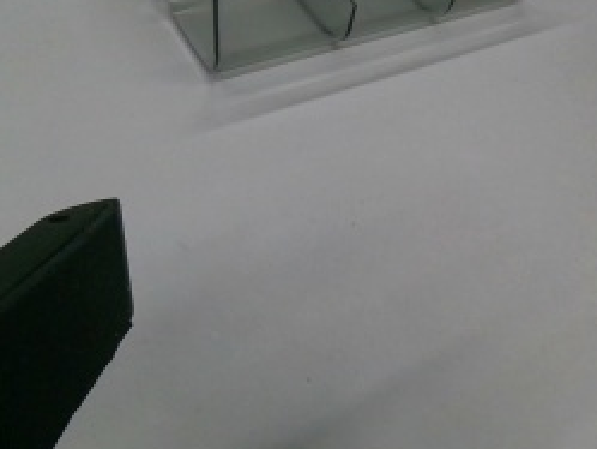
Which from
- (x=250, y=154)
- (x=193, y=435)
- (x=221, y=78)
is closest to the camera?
(x=193, y=435)

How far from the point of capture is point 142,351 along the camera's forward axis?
0.499ft

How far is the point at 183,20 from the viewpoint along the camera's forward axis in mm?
222

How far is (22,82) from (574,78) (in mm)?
245

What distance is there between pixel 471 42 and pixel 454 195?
10.0 centimetres

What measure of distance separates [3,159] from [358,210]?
0.123 metres

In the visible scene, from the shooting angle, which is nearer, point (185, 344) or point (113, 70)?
point (185, 344)

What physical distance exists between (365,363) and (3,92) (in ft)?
0.538

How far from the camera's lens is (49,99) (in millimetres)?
200

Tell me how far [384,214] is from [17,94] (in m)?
0.143

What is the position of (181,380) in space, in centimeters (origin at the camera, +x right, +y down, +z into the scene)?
(-3.3, 4.4, 14.9)

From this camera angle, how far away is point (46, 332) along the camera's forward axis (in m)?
0.071

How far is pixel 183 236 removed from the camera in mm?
174

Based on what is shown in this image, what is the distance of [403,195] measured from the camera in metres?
0.194

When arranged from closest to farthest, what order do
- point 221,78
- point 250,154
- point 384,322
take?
point 384,322, point 250,154, point 221,78

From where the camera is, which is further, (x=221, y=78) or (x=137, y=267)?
(x=221, y=78)

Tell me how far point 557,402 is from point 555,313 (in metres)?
0.031

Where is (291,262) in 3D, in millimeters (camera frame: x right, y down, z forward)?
(-2, 13, 173)

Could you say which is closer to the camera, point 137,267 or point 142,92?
point 137,267

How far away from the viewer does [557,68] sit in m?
0.249

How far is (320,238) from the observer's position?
0.588ft

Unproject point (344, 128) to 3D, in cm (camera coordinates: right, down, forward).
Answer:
(1.9, -3.9, 20.9)

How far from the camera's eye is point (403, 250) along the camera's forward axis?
18.1cm
